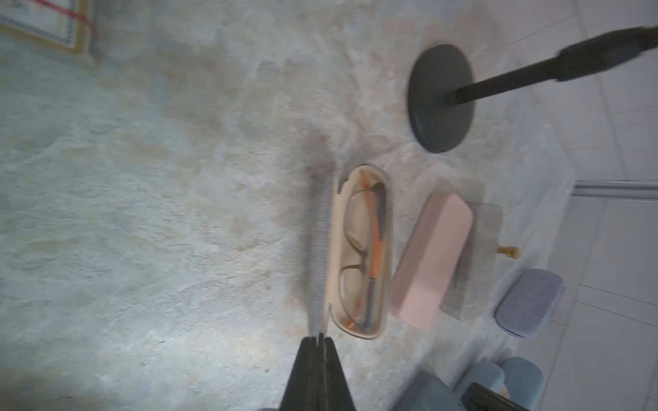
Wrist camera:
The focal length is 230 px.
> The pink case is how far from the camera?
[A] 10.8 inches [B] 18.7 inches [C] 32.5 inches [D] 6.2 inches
A
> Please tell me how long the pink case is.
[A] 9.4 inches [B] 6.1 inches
B
